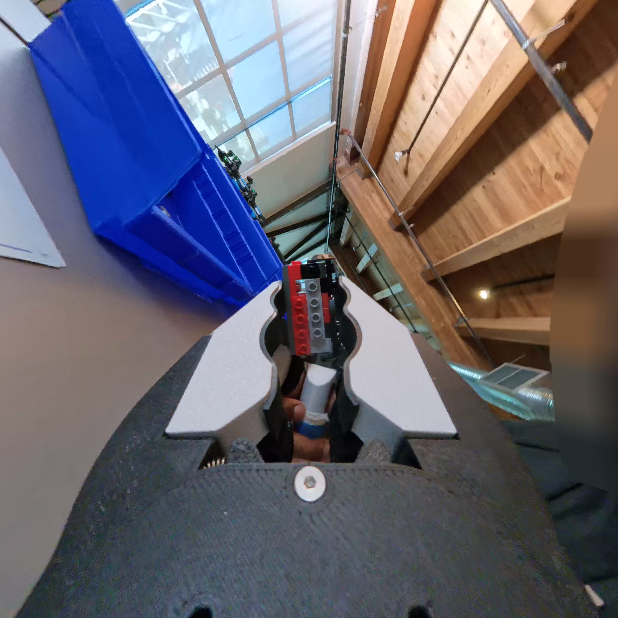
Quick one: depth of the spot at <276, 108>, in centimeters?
about 350.8 centimeters

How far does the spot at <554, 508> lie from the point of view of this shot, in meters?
about 0.265 meters

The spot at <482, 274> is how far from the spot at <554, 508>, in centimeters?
about 443.3 centimeters

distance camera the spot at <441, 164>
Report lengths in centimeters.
about 309.6 centimeters

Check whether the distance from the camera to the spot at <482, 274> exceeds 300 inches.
no

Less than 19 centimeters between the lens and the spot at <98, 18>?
no

